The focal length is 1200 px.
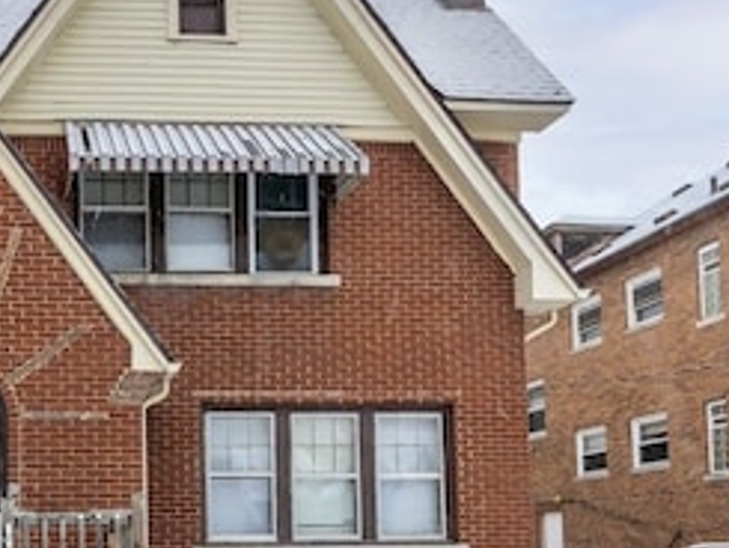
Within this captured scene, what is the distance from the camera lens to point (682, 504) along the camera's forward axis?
80.7 ft

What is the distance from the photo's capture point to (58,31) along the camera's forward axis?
501 inches

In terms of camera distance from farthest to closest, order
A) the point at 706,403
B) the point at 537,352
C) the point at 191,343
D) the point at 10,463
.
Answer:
the point at 537,352 → the point at 706,403 → the point at 191,343 → the point at 10,463

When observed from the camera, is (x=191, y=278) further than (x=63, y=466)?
Yes

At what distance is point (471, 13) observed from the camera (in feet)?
53.2

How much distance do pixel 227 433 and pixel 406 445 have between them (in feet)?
6.47

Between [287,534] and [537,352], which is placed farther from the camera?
[537,352]

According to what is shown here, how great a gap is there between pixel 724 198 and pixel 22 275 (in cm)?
1585

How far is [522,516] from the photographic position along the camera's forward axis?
43.7ft

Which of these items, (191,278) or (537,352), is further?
(537,352)

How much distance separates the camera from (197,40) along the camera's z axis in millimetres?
13264

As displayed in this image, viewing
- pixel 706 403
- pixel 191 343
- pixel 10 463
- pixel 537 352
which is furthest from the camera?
pixel 537 352

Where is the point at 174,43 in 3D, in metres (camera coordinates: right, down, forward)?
(-2.09, -2.53, 13.19)

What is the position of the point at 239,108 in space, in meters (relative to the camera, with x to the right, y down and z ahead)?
(-1.37, -1.81, 13.22)

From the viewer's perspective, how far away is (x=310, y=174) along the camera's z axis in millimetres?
12831

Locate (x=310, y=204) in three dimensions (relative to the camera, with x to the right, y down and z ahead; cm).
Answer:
(-60, -77, 1332)

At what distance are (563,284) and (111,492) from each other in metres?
5.60

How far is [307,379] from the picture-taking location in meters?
12.9

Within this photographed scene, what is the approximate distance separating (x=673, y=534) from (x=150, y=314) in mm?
15675

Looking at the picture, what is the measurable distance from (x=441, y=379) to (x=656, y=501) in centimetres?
1362

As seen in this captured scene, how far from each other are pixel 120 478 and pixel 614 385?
60.1ft

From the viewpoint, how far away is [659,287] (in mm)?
26072

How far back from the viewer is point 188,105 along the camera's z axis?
13144 millimetres
